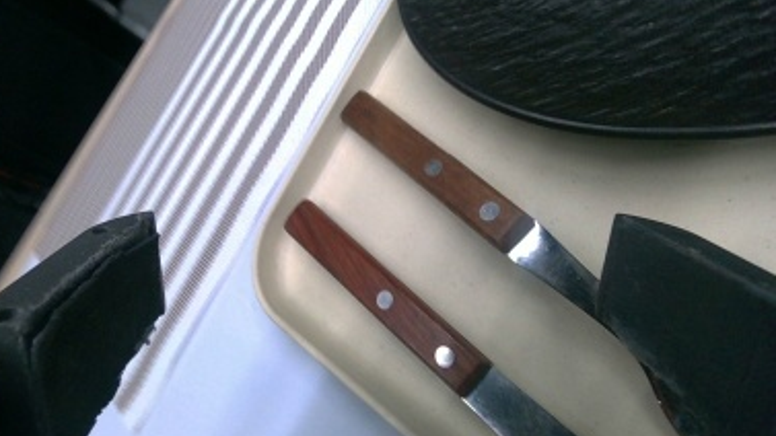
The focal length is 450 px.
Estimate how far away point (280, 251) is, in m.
0.194
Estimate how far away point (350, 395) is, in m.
0.156
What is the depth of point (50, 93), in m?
1.368
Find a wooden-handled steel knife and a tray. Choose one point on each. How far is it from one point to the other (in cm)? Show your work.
Wooden-handled steel knife: pixel (501, 404), depth ≈ 12.2 cm
Tray: pixel (698, 184), depth ≈ 11.9 cm
Gap in the image plane ≈ 8.0 cm
Depth gap = 12.2 − 11.9 = 0.3 cm
Total distance = √(gap in the image plane² + depth gap²) = √(8.0² + 0.3²) = 8.0 cm
